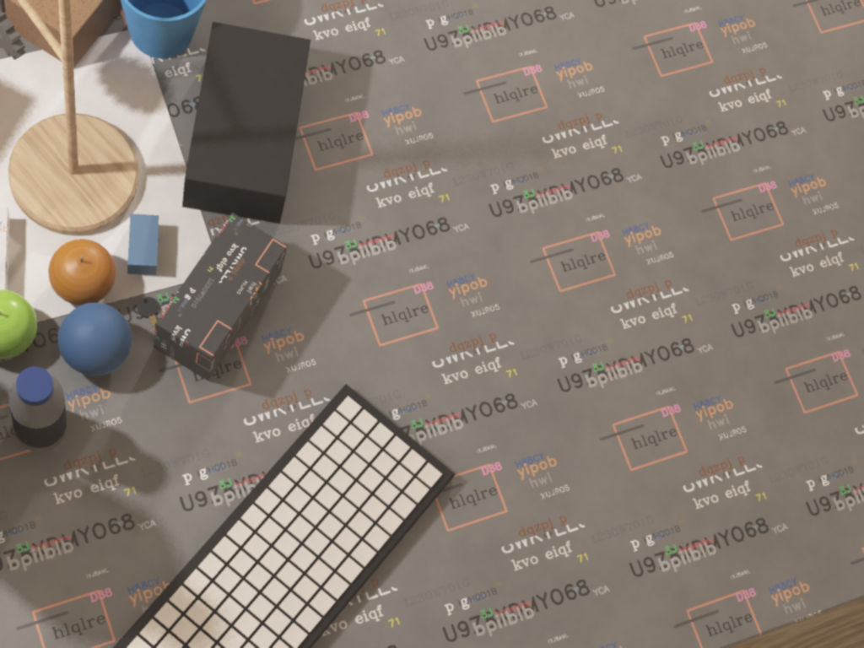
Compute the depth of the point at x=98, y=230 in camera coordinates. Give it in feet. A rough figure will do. 6 feet
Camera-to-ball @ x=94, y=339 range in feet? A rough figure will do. 5 feet
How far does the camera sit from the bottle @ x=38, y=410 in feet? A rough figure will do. 5 feet
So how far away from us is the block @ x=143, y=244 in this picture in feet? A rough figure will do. 6 feet
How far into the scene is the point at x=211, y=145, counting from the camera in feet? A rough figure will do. 6 feet
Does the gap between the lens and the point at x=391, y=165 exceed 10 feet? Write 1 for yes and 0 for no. 0
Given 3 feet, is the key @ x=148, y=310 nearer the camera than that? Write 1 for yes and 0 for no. 0
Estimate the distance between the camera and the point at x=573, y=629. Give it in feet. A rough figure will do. 5 feet
